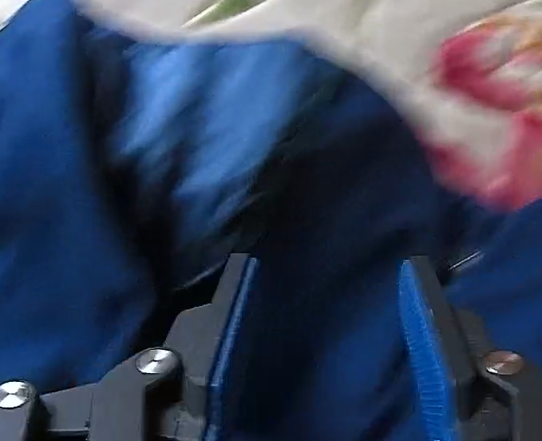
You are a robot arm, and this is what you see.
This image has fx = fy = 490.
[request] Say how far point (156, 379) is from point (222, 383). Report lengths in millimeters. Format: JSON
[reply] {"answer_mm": 11}
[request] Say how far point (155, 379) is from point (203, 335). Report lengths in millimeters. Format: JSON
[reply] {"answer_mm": 16}
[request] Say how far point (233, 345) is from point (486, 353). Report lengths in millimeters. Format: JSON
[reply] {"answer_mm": 47}
